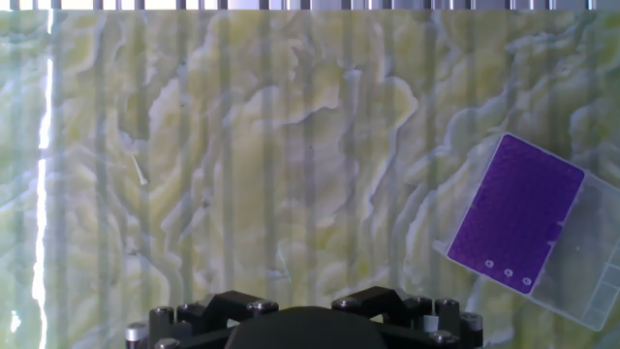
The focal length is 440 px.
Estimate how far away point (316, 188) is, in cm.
42.7
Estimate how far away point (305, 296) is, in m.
0.427
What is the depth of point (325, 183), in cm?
42.7
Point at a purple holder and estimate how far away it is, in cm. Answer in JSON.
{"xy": [509, 232], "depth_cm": 37.5}
